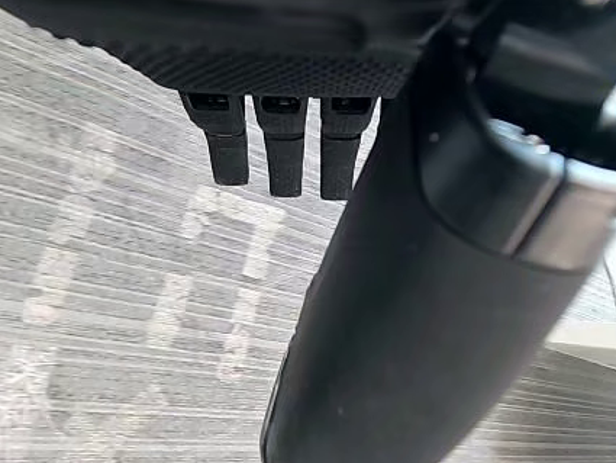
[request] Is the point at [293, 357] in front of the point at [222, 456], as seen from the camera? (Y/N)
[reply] Y
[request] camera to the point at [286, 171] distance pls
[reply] around 161 millimeters
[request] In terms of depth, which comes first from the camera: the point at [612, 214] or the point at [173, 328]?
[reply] the point at [612, 214]
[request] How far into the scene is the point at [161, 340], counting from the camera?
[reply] around 646 millimeters
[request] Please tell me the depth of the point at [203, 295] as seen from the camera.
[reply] around 682 millimeters
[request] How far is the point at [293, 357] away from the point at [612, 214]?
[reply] around 54 millimeters
